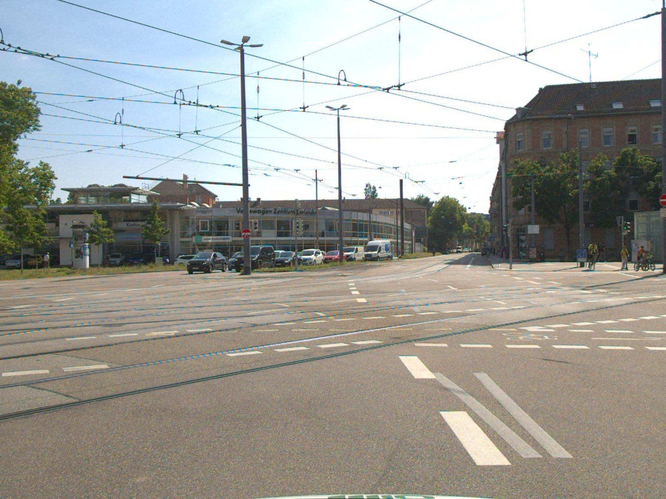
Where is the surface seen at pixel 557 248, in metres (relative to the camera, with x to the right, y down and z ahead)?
(25.49, -0.10, 76.01)

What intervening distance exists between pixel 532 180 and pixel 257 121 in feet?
173

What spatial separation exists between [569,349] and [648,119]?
73.4m

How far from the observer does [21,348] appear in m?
10.5

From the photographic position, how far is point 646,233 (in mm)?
56755

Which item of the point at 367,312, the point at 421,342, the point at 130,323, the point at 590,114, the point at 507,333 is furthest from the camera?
the point at 590,114

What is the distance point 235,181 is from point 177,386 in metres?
34.7

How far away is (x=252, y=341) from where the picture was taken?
10.8 m

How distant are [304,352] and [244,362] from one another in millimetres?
1100

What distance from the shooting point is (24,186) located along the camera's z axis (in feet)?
204

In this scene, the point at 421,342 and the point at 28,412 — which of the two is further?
the point at 421,342

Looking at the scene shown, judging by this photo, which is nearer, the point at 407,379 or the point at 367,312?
the point at 407,379

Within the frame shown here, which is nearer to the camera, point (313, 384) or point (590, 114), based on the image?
point (313, 384)

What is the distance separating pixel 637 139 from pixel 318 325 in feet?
235

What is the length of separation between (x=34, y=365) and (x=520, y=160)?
7419 cm

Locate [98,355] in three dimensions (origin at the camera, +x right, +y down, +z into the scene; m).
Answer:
(-3.35, 1.45, 9.69)

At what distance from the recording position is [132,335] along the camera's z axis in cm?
1191

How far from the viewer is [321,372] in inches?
321

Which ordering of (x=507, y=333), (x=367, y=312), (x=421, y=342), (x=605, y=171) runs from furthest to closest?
(x=605, y=171), (x=367, y=312), (x=507, y=333), (x=421, y=342)

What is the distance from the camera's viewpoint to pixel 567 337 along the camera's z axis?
10.9 m

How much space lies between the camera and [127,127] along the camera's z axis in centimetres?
2164

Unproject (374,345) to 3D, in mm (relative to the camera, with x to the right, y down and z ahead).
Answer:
(628, 1377, 10071)

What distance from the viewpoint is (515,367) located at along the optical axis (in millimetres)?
8261
